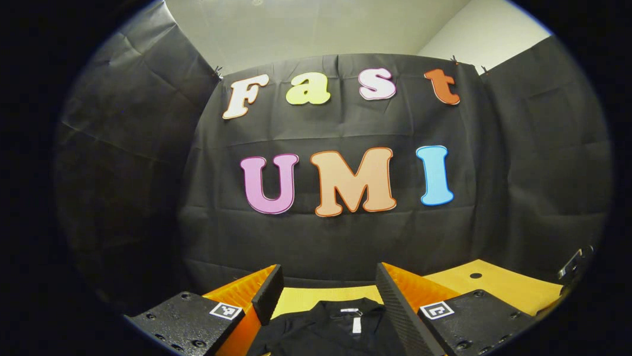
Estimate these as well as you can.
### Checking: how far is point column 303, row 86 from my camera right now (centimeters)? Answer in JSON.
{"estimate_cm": 86.1}

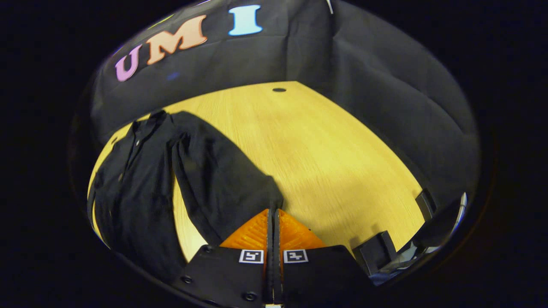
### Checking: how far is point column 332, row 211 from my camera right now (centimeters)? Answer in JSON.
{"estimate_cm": 17.3}

